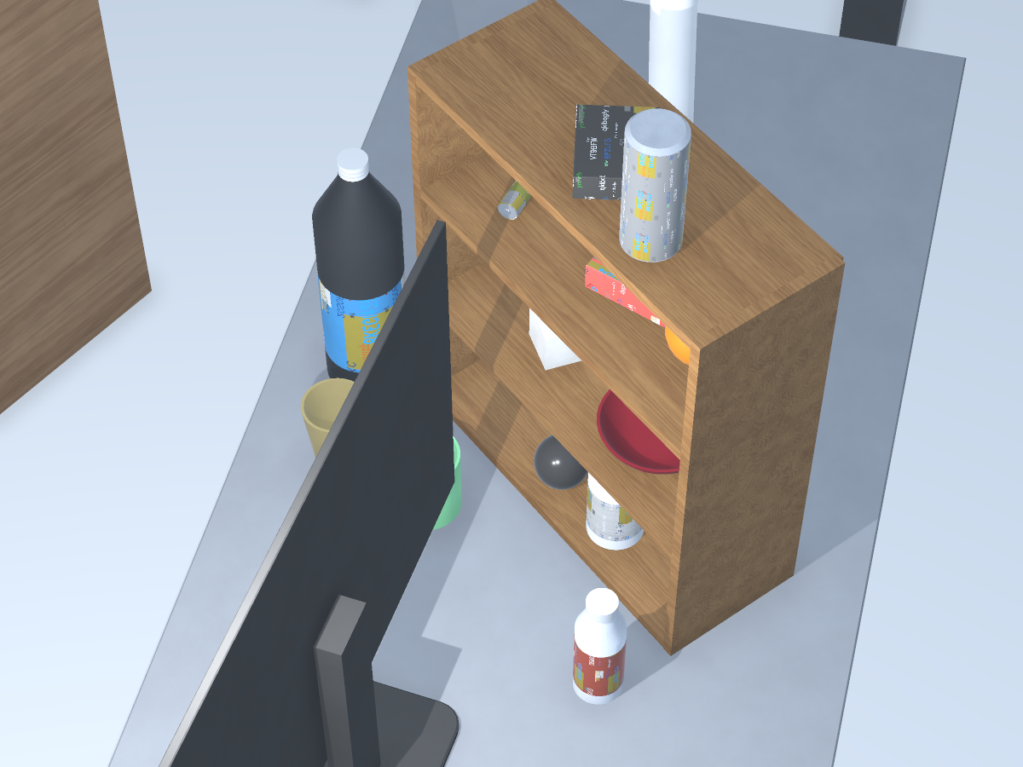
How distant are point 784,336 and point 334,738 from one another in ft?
1.72

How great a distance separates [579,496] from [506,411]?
0.432 feet

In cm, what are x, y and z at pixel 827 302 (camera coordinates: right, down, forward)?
(26.7, -6.9, 197.0)

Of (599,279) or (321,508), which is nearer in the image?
(321,508)

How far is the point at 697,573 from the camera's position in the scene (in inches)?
85.09

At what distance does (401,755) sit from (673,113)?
26.69 inches

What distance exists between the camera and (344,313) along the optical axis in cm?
234.5

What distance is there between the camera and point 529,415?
7.928 feet

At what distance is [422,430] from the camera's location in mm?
2089

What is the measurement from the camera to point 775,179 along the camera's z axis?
8.675 ft

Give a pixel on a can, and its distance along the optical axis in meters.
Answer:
[654, 184], 1.868 meters

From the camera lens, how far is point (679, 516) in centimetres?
207.3

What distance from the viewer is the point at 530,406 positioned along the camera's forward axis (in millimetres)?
2237

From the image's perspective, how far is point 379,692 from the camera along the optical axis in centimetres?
220.9

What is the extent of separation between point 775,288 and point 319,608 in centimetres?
45.9

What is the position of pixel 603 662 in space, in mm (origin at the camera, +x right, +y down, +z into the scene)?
(85, 258, 2154)

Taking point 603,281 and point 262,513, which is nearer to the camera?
point 603,281
